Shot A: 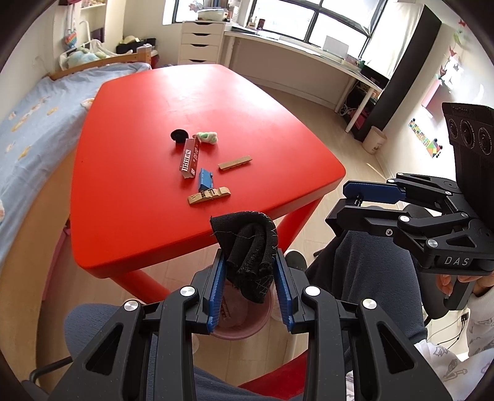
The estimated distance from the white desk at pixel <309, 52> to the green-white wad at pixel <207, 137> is 138.4 cm.
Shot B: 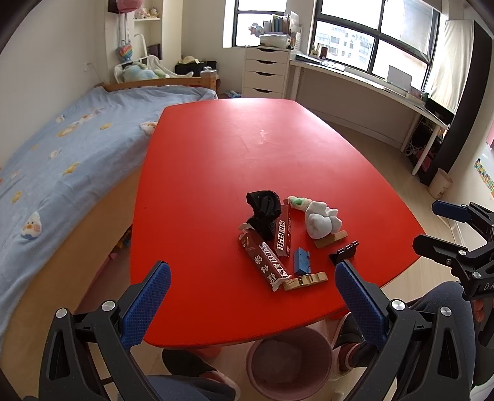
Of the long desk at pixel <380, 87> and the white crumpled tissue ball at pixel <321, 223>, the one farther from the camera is the long desk.
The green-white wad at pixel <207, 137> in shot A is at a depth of 30.2 cm.
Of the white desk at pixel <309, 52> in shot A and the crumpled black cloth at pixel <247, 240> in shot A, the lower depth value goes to the crumpled black cloth.
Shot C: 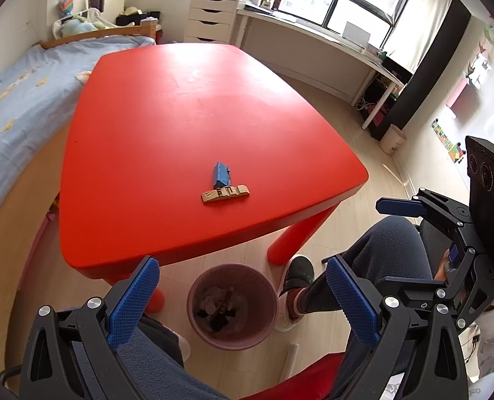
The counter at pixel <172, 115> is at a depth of 31.5 cm.
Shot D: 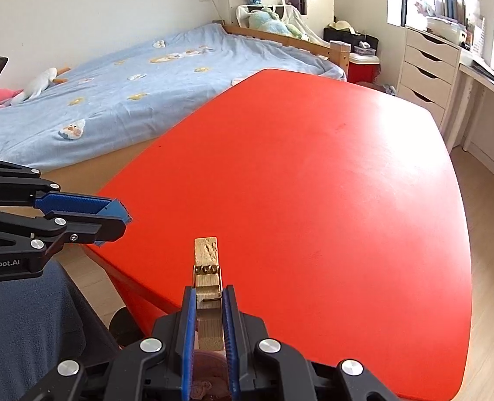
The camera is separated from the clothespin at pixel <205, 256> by 12.9 cm.
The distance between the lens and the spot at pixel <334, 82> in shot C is 177.0 cm.
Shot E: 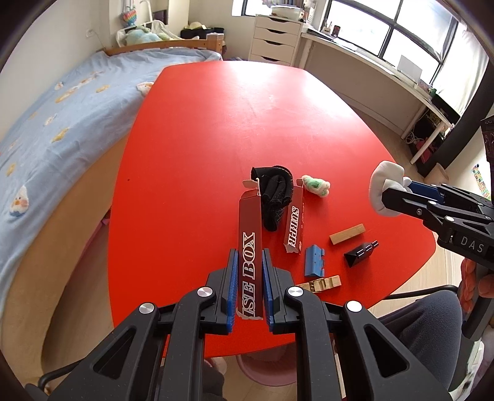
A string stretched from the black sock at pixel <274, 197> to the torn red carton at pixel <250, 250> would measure 7.2 cm.
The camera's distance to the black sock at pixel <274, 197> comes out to 17.0 cm.
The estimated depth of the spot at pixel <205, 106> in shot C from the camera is 34.9 cm.
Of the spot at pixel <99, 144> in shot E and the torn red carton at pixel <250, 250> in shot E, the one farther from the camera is the spot at pixel <99, 144> in shot E.
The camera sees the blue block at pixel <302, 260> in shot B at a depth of 22.8 cm.
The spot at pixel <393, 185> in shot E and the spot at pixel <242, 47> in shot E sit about 216.8 cm from each other.
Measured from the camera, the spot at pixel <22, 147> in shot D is 56.2 cm away.
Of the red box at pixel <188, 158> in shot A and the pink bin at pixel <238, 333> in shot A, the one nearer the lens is the red box.
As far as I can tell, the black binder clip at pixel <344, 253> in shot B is 22.9 cm from the camera.
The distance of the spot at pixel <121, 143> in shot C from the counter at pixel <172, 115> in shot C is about 10.3 cm.
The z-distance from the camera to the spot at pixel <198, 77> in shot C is 41.9 cm.
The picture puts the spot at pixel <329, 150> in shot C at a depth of 36.5 cm.
